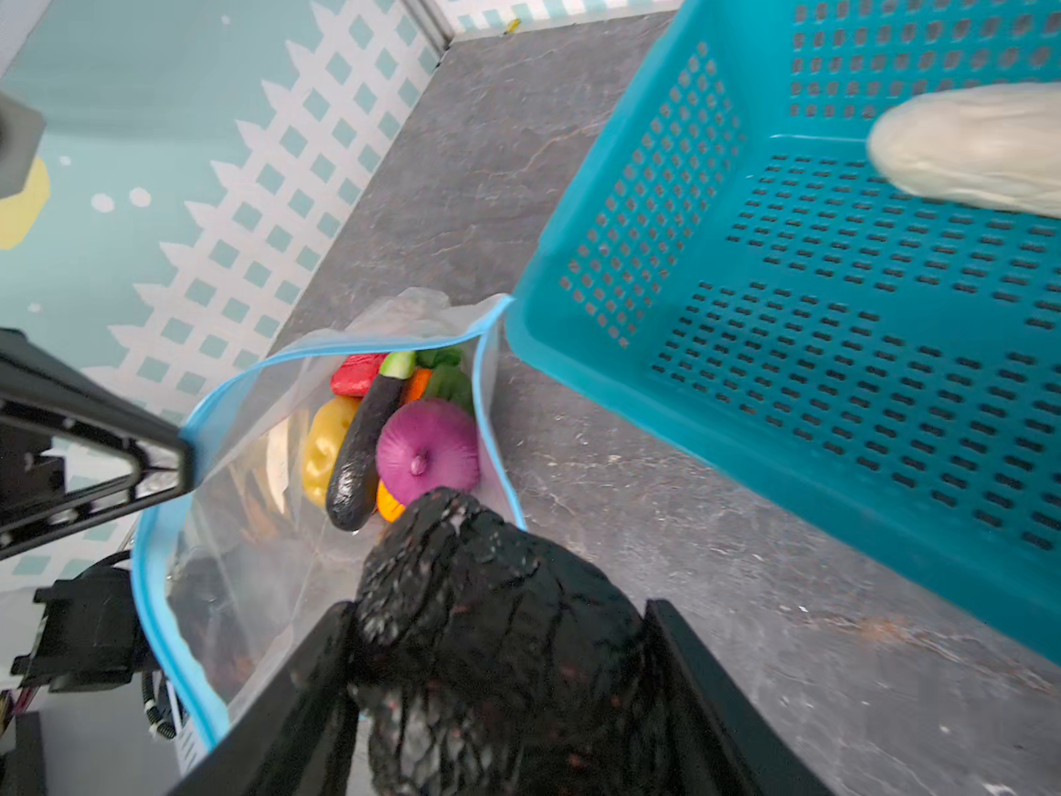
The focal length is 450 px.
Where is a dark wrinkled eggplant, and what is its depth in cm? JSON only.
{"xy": [508, 678], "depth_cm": 7.1}
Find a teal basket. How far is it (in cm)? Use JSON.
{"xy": [892, 352], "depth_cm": 23.7}
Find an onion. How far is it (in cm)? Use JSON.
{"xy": [428, 443], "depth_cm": 29.3}
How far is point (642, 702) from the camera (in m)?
0.074
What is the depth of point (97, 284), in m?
0.557
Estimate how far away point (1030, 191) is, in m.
0.208
